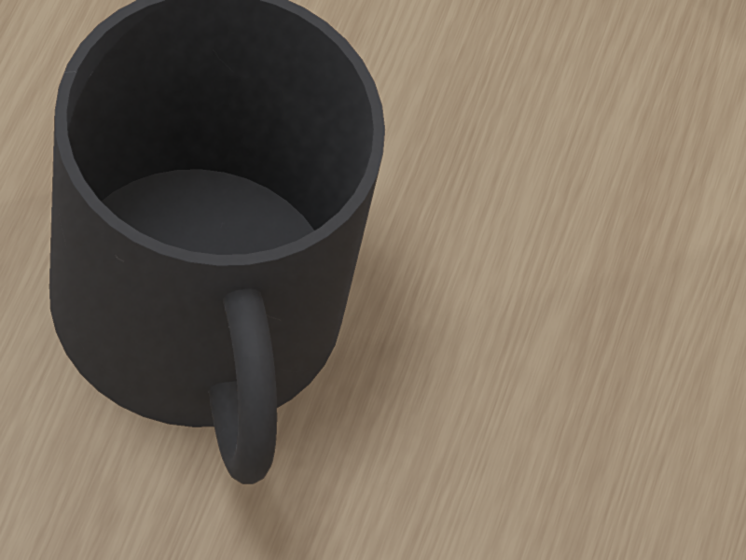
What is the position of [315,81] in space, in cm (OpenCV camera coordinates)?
(-1.5, -5.3, 69.2)

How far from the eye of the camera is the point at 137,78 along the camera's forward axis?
698 millimetres

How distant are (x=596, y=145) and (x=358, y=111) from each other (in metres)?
0.12

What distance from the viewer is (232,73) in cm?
70.7

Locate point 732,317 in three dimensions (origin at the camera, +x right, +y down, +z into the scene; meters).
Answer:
(0.105, 0.011, 0.755)

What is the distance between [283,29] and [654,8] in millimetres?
167

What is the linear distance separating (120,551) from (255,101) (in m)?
0.13

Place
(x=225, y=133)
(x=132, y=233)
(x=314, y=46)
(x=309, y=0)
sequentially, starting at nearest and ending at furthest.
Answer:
1. (x=132, y=233)
2. (x=314, y=46)
3. (x=225, y=133)
4. (x=309, y=0)

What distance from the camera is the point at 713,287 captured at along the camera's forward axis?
759 mm

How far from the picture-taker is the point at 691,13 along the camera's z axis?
0.81 metres

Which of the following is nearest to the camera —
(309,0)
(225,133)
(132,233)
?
(132,233)

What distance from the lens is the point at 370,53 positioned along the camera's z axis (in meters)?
0.78

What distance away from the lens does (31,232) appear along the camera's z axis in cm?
74.0

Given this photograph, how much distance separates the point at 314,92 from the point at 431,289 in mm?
80

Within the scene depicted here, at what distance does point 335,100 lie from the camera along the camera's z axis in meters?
0.69

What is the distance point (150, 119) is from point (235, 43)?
4.2 centimetres

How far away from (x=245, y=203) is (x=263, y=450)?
0.12 meters

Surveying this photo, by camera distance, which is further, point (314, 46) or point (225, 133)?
point (225, 133)

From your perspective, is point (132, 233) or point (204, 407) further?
point (204, 407)

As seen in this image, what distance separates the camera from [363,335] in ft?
2.42

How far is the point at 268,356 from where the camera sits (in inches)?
25.21

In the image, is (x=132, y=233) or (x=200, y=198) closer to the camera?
(x=132, y=233)

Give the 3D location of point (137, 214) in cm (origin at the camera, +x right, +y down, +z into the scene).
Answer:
(-6.8, -1.9, 74.2)
